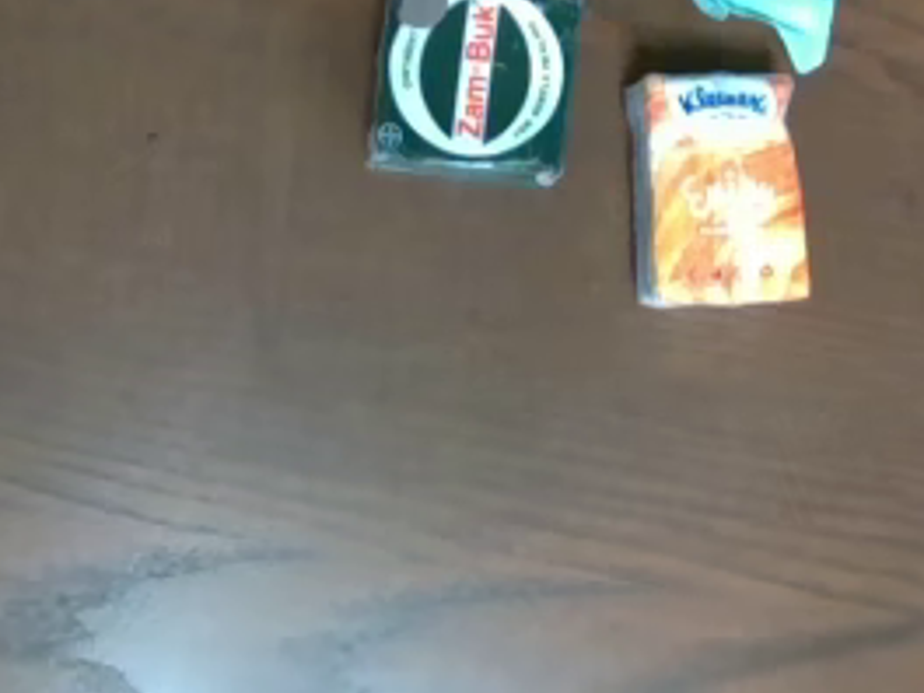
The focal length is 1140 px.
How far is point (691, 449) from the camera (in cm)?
38.4
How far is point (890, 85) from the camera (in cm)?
39.9
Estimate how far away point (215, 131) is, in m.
0.377
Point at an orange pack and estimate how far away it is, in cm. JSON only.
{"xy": [715, 169], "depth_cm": 35.7}
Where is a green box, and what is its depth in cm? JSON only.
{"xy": [484, 33], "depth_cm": 36.2}
